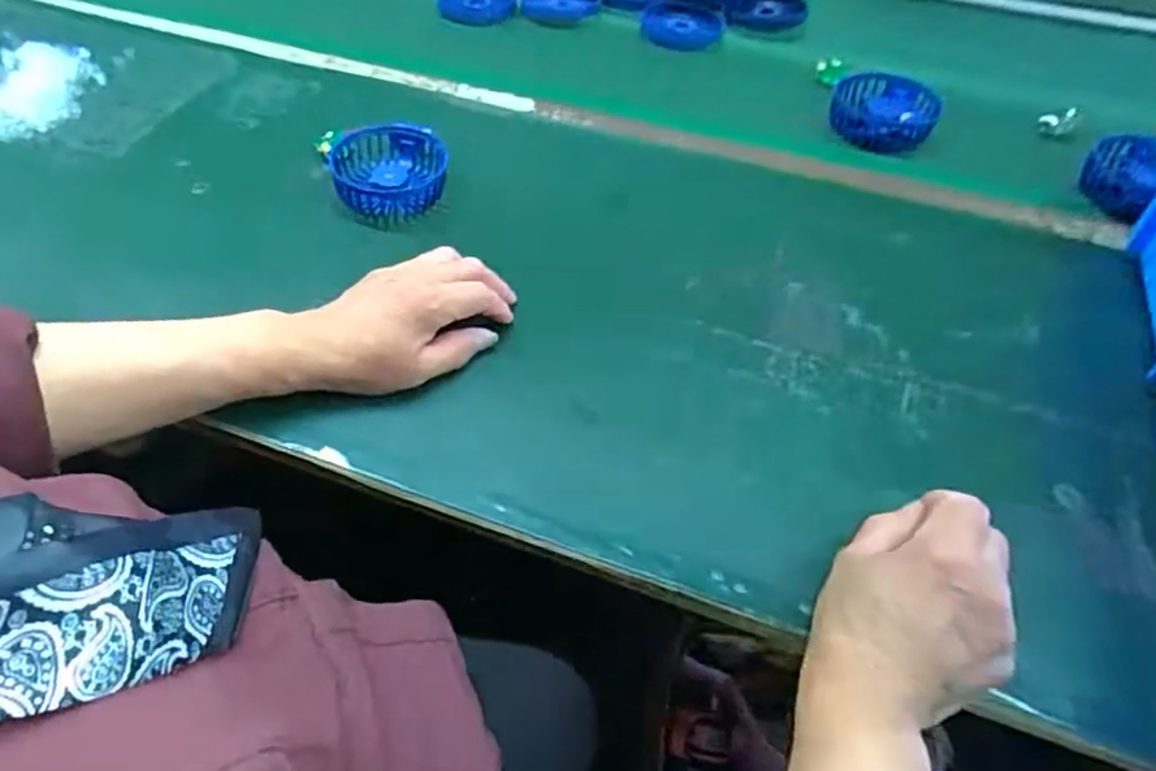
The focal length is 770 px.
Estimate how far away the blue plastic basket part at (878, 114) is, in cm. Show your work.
Opposite edges: (828, 114), (941, 114)
Actual size ≈ 10.2 cm
Size in the image = 941 - 828 = 113 px
Distance from the camera = focal length · actual size / size in the image = 770 · 10.2 / 113 = 69.5 cm
